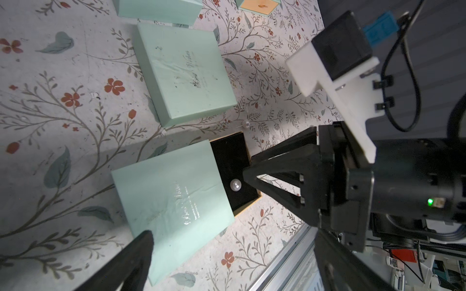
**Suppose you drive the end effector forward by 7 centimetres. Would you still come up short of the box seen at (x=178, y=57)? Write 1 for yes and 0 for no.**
1

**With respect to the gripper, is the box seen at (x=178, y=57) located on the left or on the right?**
left

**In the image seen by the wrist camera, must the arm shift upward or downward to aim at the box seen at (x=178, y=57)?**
up

